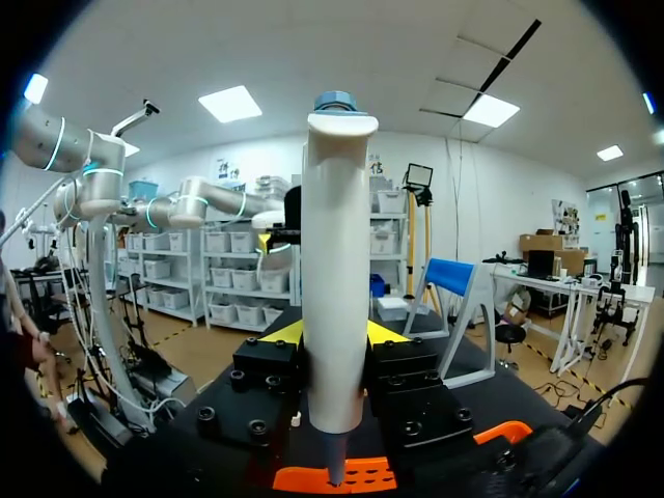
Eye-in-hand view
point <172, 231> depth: 280.4 cm
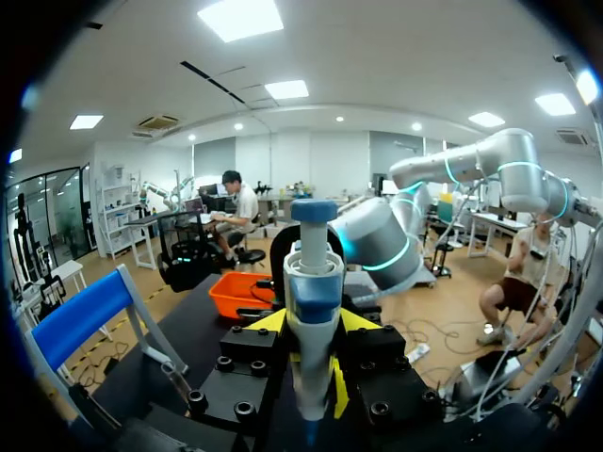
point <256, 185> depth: 535.5 cm
